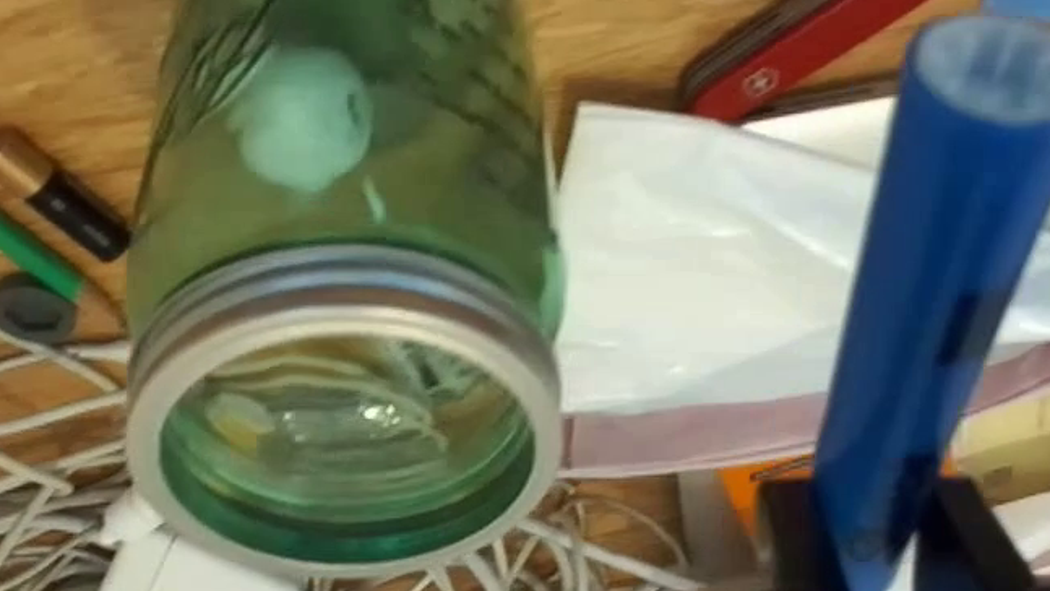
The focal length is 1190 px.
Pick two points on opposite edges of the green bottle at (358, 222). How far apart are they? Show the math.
Actual size ≈ 8.5 cm
Endpoints: (137, 222), (549, 222)
Size in pixels = 549 − 137 = 412 px
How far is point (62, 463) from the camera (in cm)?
43.6
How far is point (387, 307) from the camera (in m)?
0.214
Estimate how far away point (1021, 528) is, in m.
0.496
